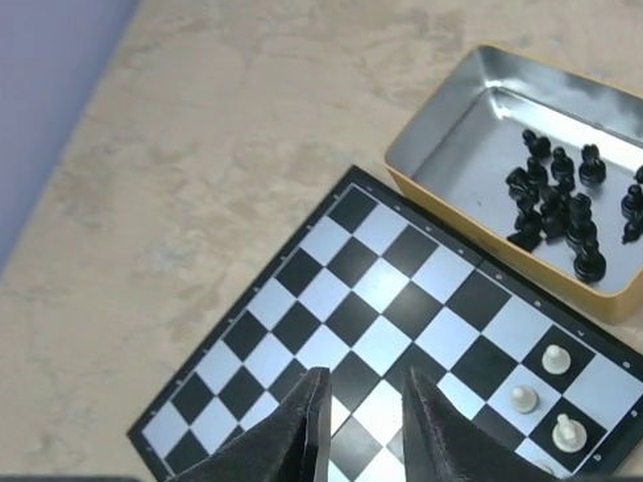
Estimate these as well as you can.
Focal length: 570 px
- how far to the chessboard at [378, 298] from the fingertips
- The chessboard at [378, 298] is 25.4 centimeters away.
